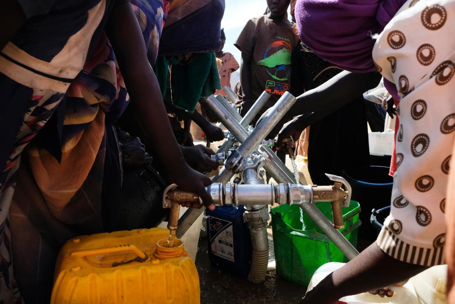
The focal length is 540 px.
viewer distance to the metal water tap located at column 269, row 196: 135.2 cm.
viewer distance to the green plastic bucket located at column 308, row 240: 182.0 cm.
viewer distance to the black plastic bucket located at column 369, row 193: 214.4 cm.
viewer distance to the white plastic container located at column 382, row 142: 285.7 cm.
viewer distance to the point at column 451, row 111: 110.9 cm.
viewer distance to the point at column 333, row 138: 245.7 cm.
